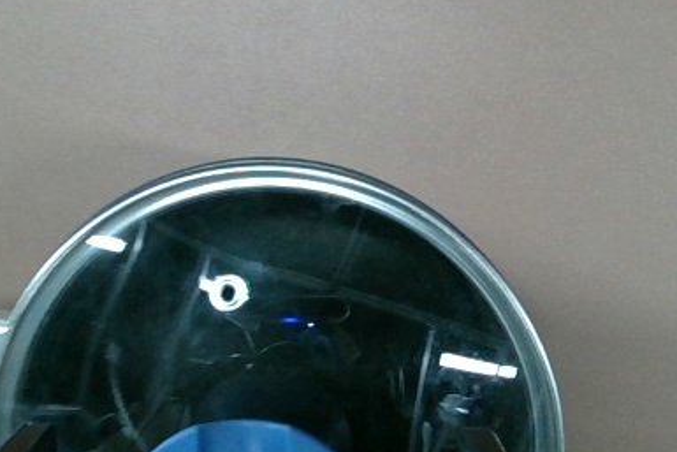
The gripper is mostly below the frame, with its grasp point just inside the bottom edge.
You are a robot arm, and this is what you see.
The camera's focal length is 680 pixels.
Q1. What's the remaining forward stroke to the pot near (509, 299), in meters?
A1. about 0.031 m

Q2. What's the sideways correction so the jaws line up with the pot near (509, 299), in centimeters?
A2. right: 6.9 cm

